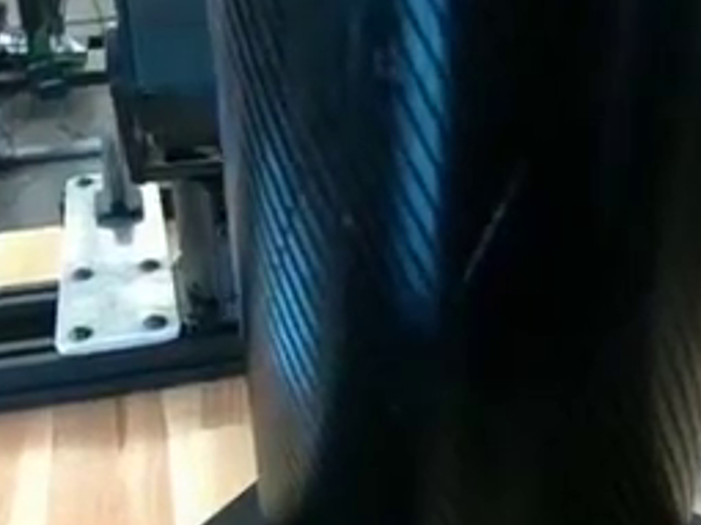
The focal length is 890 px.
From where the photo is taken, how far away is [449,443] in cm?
6.5

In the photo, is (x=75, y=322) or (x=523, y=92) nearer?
(x=523, y=92)

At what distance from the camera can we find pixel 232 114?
0.069 m

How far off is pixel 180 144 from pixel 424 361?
26.2cm

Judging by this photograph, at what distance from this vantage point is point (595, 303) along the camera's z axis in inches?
2.41

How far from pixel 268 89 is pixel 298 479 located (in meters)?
0.032

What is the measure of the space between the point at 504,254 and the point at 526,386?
10 millimetres

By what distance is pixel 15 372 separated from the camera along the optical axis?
1.099 feet

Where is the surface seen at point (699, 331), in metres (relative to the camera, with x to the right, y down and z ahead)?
(0.026, 0.005, 0.066)

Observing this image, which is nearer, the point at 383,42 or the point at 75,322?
the point at 383,42

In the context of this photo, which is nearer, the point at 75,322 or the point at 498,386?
the point at 498,386

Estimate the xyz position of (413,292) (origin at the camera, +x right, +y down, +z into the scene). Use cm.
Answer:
(0.4, 0.2, 6.2)

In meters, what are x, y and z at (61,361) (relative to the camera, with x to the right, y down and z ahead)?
(-0.110, 0.038, 0.337)

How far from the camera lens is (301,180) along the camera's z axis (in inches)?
2.51

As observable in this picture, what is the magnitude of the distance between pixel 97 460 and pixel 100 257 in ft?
0.355

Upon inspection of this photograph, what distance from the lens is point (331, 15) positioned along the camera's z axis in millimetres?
58

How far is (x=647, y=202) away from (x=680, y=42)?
10mm

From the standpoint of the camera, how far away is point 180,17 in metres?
0.293

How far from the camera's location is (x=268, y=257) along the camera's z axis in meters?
0.069

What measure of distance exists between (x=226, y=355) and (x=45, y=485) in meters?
0.085

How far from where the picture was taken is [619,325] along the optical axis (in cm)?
6.2
